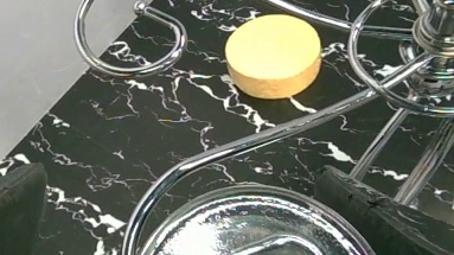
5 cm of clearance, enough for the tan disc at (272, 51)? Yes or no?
No.
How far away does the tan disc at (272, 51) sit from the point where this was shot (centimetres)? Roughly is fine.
53 cm.
